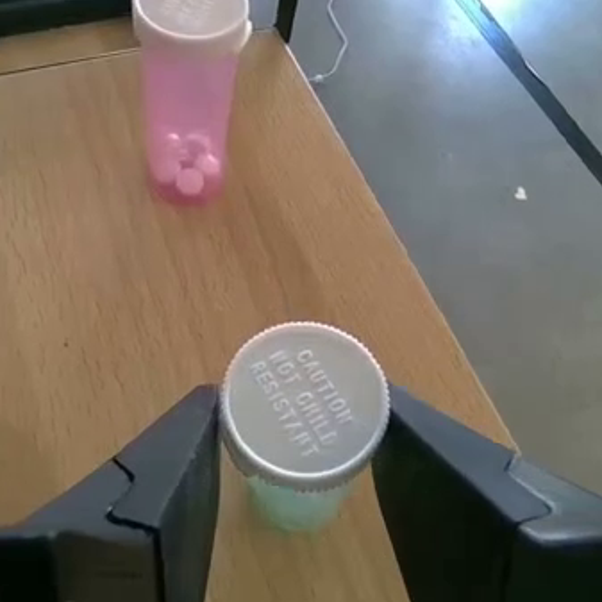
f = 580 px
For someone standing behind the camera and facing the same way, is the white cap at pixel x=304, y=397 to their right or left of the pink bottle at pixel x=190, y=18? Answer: right
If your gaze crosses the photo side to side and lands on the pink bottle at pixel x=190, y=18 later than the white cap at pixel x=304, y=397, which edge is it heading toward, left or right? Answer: left
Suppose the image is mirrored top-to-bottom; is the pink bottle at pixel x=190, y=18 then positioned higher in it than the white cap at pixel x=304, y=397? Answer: no
